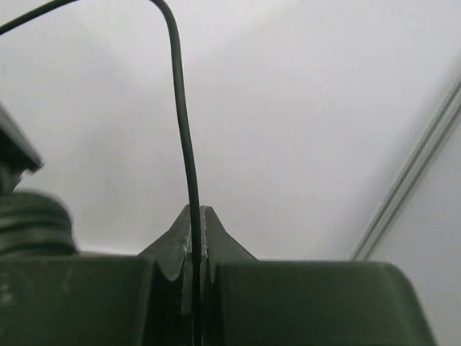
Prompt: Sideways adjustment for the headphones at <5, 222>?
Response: 7.7 centimeters left

